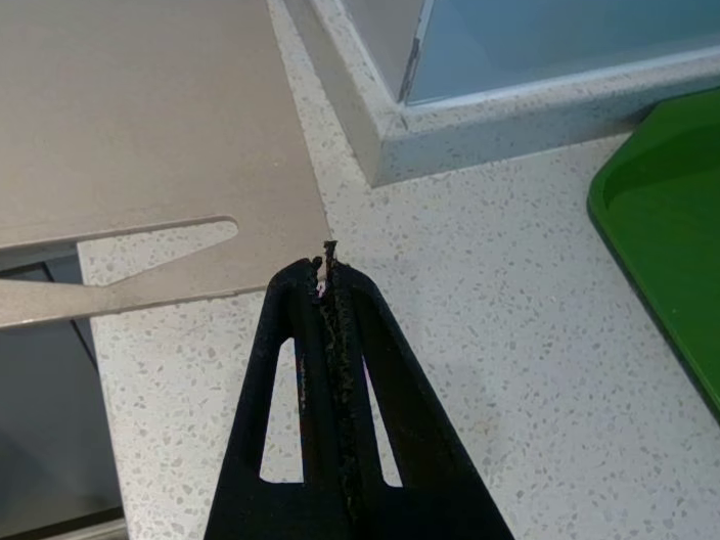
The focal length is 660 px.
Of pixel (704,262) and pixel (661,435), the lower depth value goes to pixel (661,435).
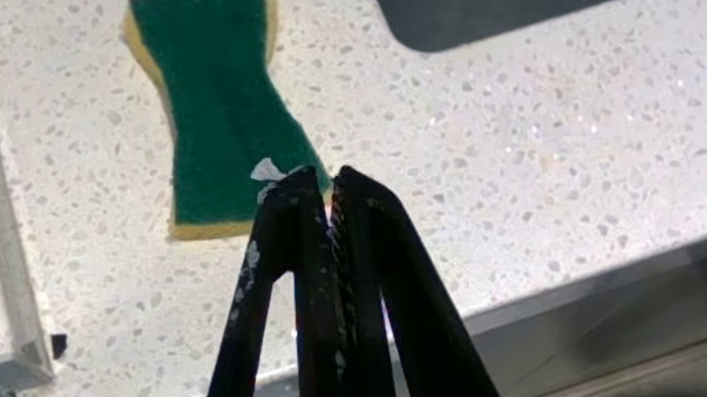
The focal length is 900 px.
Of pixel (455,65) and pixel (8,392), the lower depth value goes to pixel (8,392).
